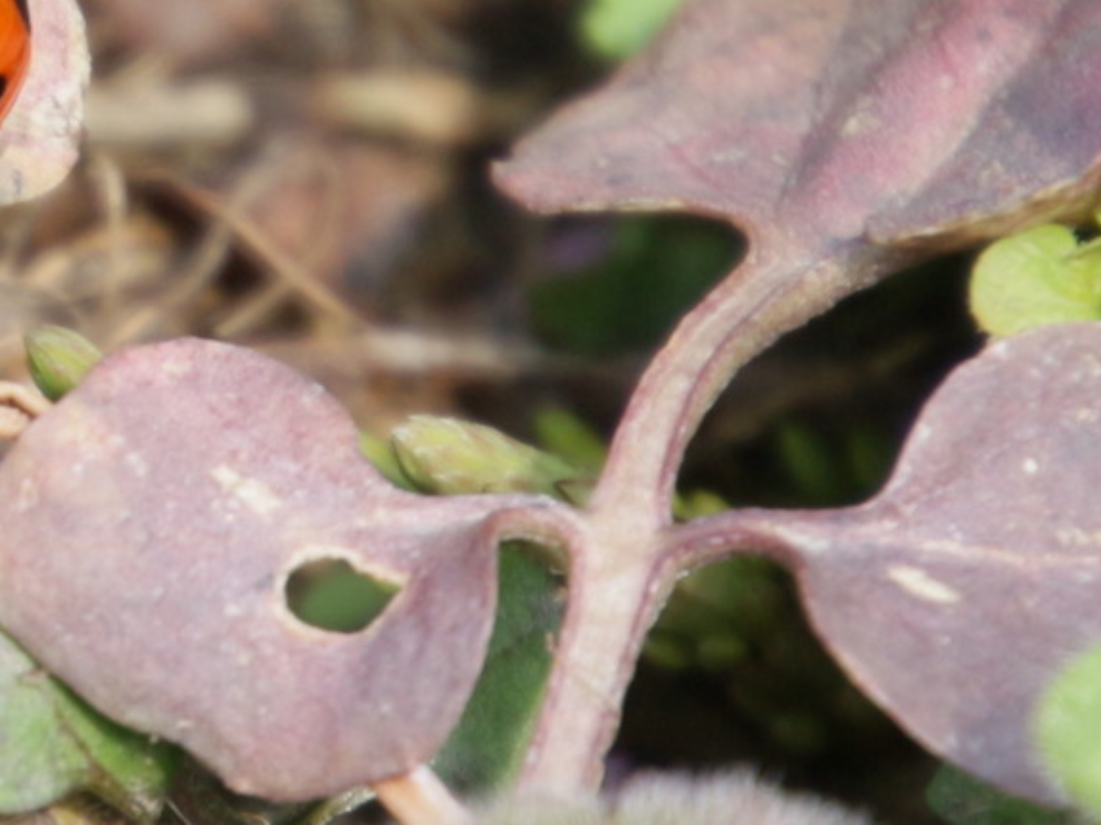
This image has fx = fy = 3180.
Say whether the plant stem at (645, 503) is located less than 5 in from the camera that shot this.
yes
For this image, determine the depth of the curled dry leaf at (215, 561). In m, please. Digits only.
0.055
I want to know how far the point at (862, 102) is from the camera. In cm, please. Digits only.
6.3
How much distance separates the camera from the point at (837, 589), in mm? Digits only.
55
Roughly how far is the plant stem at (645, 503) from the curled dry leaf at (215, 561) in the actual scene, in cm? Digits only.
0.8
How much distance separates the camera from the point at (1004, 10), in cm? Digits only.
6.4
